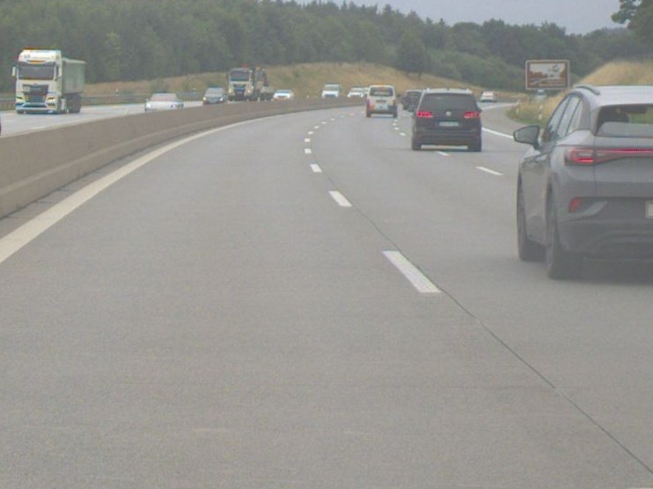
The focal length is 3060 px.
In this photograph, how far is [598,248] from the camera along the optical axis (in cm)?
2346

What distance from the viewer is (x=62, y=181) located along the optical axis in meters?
41.4

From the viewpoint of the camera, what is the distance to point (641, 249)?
23.0m

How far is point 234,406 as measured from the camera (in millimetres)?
14807

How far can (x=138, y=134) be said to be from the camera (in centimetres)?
6419

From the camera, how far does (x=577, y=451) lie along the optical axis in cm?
1317

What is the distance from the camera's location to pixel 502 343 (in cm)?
1881

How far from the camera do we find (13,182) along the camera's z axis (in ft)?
113

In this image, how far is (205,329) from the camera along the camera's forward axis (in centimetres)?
1945
